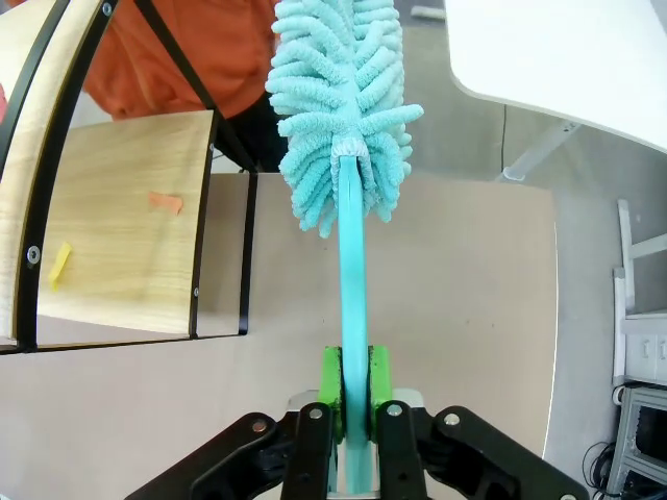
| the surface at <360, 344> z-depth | 0.132 metres |
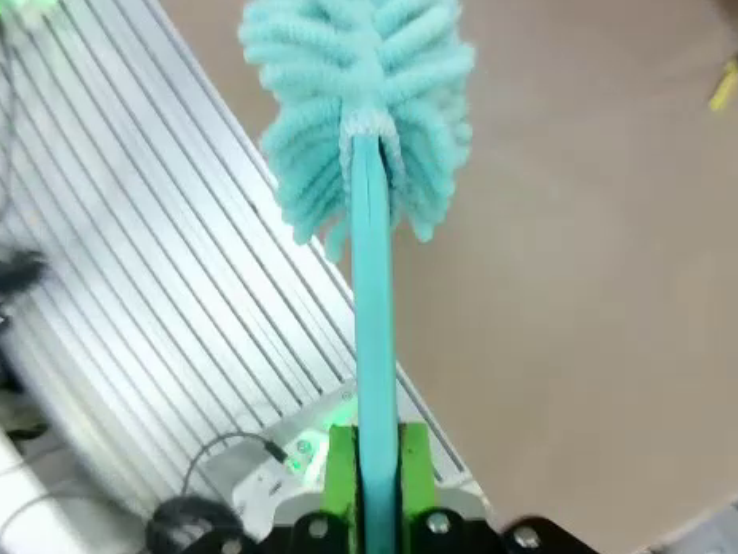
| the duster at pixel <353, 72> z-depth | 0.140 metres |
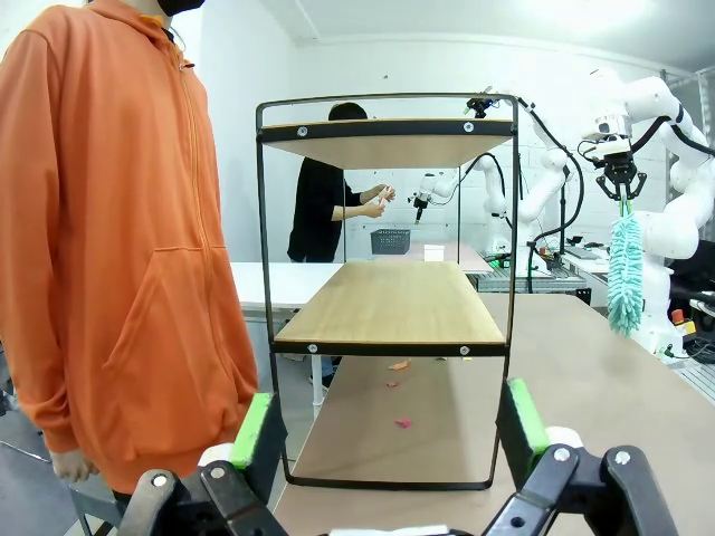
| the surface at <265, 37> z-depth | 2.508 metres |
